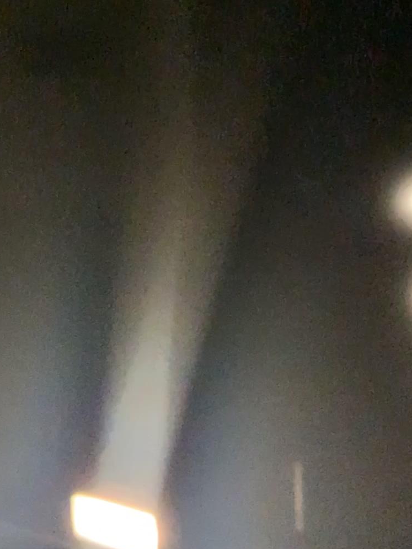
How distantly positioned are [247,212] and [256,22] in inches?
16.2

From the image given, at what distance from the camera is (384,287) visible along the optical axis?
1852mm

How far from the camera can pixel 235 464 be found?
2171 millimetres

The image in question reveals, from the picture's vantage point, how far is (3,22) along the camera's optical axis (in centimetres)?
213

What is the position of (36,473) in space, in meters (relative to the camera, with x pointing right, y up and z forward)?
(-0.47, -0.55, 2.52)

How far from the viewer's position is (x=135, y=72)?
199 cm

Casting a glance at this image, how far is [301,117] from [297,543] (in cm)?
98

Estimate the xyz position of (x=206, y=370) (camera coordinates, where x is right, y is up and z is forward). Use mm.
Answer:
(-1, -221, 2129)

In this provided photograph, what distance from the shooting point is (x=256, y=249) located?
1977 millimetres

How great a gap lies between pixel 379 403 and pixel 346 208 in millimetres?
418

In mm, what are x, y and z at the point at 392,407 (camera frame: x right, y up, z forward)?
(385, -272, 1922)

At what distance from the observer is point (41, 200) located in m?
2.22

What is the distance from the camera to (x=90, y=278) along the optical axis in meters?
2.22

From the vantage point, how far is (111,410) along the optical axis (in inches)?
91.2

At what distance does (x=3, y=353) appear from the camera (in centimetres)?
241
